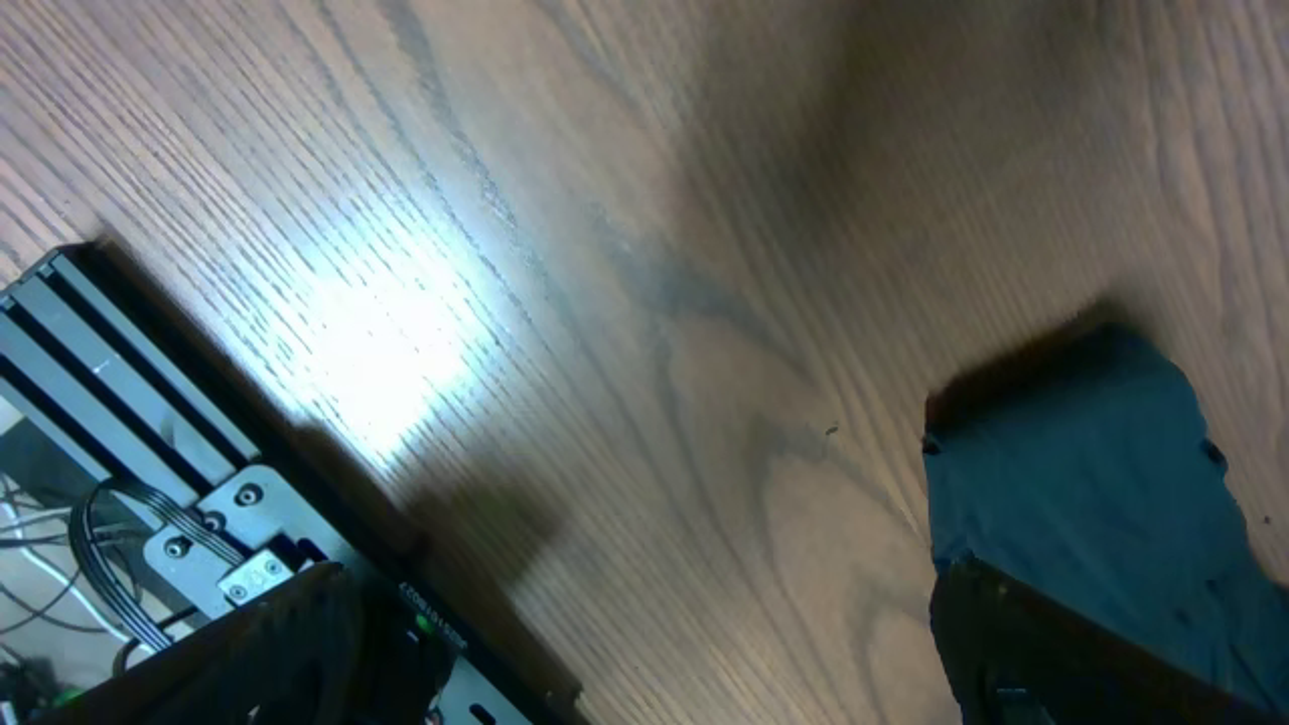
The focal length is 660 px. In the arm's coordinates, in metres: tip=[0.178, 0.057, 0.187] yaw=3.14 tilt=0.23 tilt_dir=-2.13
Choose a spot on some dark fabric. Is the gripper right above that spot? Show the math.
Dark fabric: pixel (1080, 496)
Going straight down, the gripper lands at: (591, 321)
Error right in the image ~ 0.225 m
Error up in the image ~ -0.079 m
Image right, in the arm's axes = (cos(yaw), sin(yaw)) = (cos(3.14), sin(3.14)) = (-1.000, 0.002)
Image up, in the arm's axes = (-sin(yaw), cos(yaw)) = (-0.002, -1.000)
Move = error right * image right + error up * image up = 0.225 * (-1.000, 0.002) + (-0.079) * (-0.002, -1.000) = (-0.225, 0.079) m
Goal = tip + move = (0.178, 0.057) + (-0.225, 0.079) = (-0.047, 0.136) m
Length of the move = sqrt((-0.225)**2 + 0.079**2) = 0.238 m
Lined up (within 0.02 m)? 0.238 >= 0.02, so no
